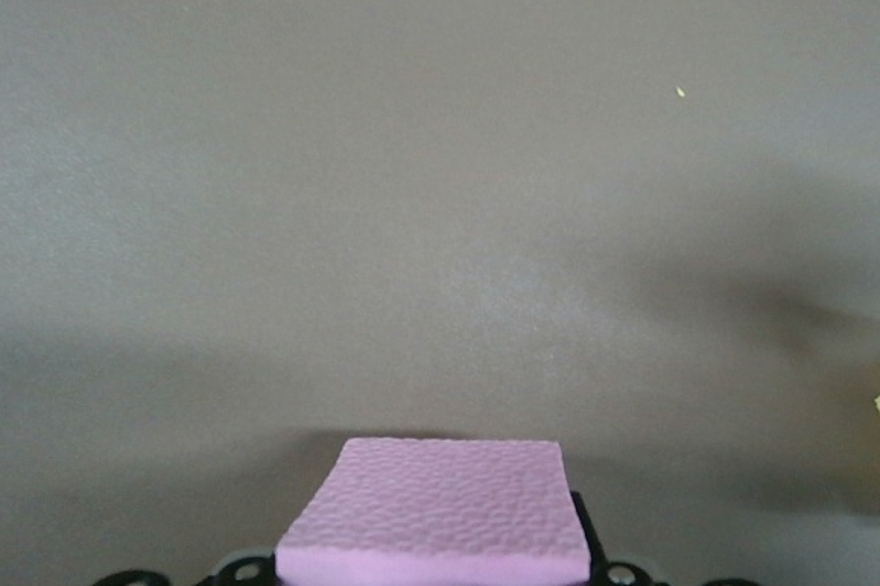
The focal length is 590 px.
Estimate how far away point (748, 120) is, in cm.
23.9
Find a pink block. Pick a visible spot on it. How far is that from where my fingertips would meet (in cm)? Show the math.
Where the fingertips would meet: at (449, 537), depth ≈ 16.4 cm
Pink block: at (436, 554), depth ≈ 10.9 cm
Ahead = object depth - fingertip depth = 10.9 - 16.4 = -5.5 cm
Right of the fingertips ≈ 0.1 cm
Down from the fingertips ≈ -1.7 cm
Distance = √(ahead² + right² + down²) = √((-5.5)² + 0.1² + (-1.7)²) = 5.8 cm
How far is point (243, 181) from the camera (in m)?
0.191
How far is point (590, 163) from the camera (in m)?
0.221
